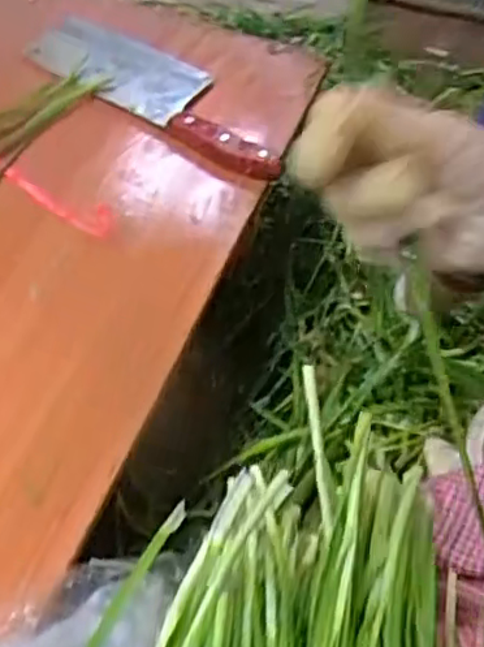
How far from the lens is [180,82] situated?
2.340 ft

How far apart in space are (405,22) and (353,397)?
2.751 feet

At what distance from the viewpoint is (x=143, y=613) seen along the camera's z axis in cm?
43.4

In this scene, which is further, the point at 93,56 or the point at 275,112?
the point at 275,112

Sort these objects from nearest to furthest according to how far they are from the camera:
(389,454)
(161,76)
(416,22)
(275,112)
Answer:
(389,454) < (161,76) < (275,112) < (416,22)

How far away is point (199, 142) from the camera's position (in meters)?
0.655

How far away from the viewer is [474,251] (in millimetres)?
344

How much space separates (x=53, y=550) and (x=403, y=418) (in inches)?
13.55

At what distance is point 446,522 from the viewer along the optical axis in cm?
48.6

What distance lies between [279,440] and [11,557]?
0.262 metres

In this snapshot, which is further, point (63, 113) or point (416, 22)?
point (416, 22)

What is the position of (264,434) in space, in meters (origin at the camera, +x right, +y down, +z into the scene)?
(0.020, 0.101, 0.683)

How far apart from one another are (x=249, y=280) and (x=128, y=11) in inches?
12.47

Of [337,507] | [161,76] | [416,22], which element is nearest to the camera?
[337,507]

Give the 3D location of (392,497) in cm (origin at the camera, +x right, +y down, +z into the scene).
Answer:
(7.5, 8.7, 37.6)

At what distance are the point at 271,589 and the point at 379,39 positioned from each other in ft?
3.816

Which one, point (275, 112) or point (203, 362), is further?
point (275, 112)

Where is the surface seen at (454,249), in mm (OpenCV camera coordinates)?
(97, -34, 345)

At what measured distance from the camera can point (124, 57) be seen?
73.8 cm

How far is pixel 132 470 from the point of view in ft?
2.064

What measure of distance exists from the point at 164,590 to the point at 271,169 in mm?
361

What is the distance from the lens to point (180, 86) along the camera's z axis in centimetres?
71.0

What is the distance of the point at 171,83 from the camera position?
710mm
